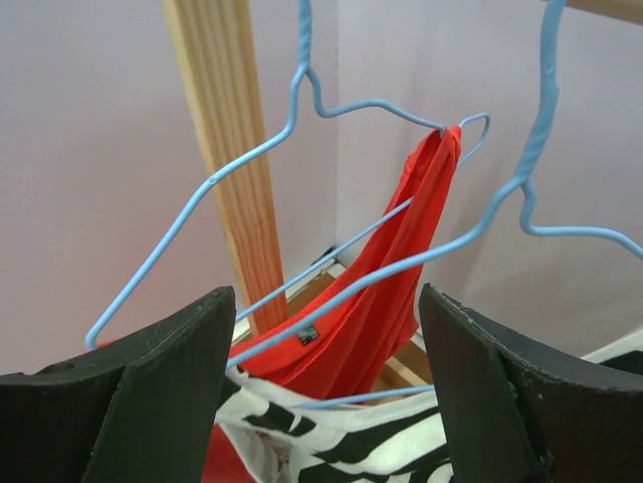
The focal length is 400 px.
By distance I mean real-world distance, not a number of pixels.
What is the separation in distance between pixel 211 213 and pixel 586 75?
418 mm

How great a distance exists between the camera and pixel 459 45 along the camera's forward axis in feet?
1.264

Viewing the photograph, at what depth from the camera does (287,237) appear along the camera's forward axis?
0.663 meters

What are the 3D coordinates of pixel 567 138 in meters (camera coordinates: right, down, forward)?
(0.217, -0.100, 0.357)

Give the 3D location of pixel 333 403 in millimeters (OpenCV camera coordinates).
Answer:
(2, 95, 242)

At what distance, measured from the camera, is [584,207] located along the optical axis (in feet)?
1.243

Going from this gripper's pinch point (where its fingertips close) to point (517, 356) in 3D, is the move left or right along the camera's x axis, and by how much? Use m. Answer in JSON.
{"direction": "right", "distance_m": 0.040}

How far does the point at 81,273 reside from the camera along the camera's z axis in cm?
41.8

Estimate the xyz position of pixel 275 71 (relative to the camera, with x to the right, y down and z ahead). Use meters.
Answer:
(-0.063, -0.206, 0.462)

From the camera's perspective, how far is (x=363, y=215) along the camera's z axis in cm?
67.4

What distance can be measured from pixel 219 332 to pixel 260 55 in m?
0.392

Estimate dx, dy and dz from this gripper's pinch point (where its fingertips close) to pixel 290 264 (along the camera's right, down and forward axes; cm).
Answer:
(-6.8, 1.2, 56.3)

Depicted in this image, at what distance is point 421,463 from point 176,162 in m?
0.369

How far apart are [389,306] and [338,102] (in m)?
0.318

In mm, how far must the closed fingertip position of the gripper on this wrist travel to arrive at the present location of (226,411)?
93

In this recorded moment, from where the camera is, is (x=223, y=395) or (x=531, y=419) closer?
(x=531, y=419)

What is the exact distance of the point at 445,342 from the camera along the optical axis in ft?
0.386

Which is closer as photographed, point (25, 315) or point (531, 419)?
point (531, 419)

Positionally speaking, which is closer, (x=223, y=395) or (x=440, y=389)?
(x=440, y=389)

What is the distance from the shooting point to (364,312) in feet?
1.157

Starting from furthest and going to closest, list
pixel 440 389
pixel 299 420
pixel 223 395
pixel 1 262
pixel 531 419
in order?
pixel 1 262 > pixel 299 420 > pixel 223 395 > pixel 440 389 > pixel 531 419

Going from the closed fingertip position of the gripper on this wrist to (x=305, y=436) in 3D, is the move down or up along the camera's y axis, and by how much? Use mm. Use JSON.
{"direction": "down", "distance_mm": 85}

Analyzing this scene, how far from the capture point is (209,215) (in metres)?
0.506

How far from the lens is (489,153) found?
1.383ft

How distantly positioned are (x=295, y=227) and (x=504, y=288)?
1.094 ft

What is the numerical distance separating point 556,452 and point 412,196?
0.839 feet

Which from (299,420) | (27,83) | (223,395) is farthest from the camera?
(27,83)
